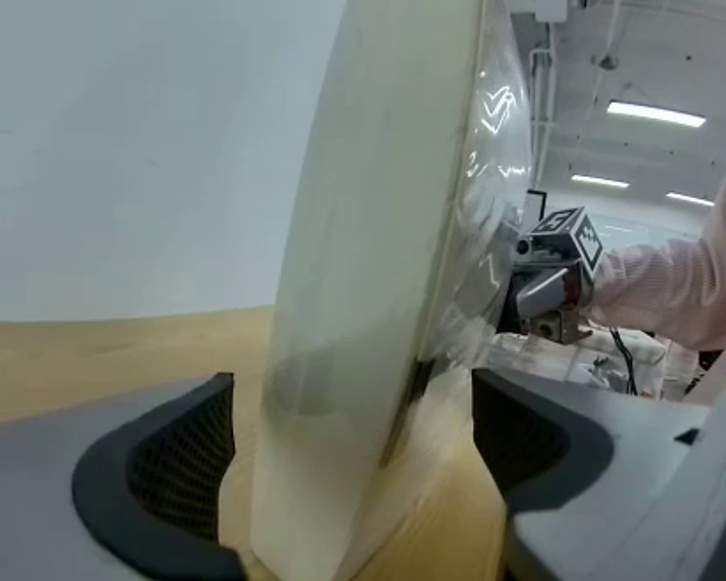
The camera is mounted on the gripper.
<question>Check which of point (158, 246) and point (559, 158) is farther from the camera.</question>
<answer>point (559, 158)</answer>
<question>Check which of point (230, 232) and point (548, 80) is farther from the camera.</question>
<answer>point (548, 80)</answer>
<question>Check which of point (285, 173) and point (225, 195) is farther from the camera.</question>
<answer>point (285, 173)</answer>
<question>I'd like the distance from the camera to point (209, 73). In cm, please. Roughly is fine. Number only.</question>
<answer>31</answer>
